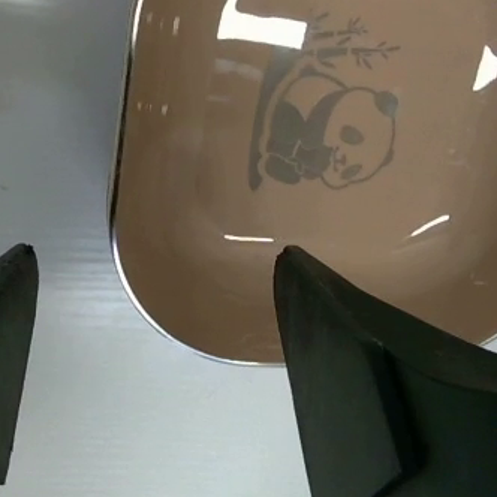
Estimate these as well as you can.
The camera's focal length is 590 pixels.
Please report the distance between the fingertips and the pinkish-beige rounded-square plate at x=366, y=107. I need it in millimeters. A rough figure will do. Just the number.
91
